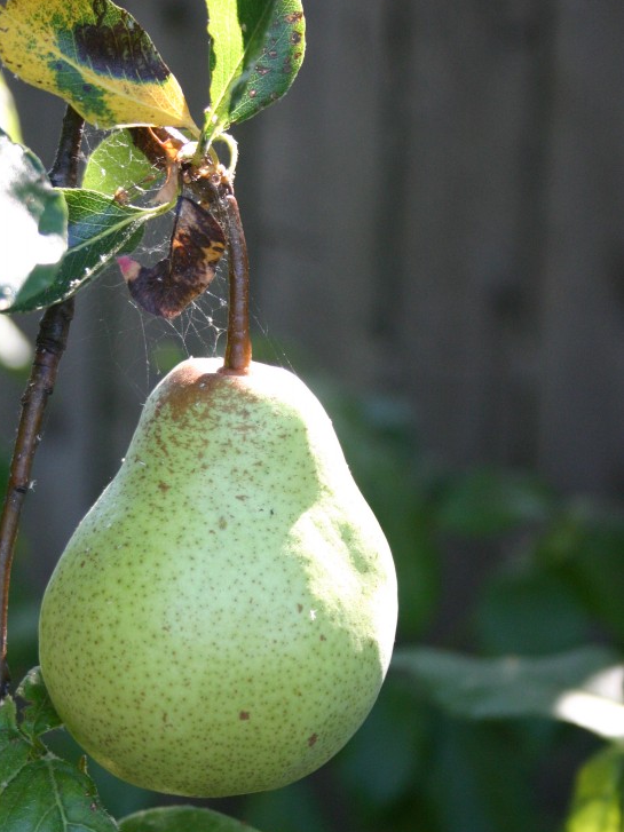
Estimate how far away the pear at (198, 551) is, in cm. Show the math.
Edge pixels: (217, 358), (217, 798)
True size ≈ 8.8 cm
Apparent size = 798 - 358 = 440 px
Focal length ≈ 3220 px
Depth = focal length × true size / apparent size = 3220 × 8.8 / 440 = 64.4 cm
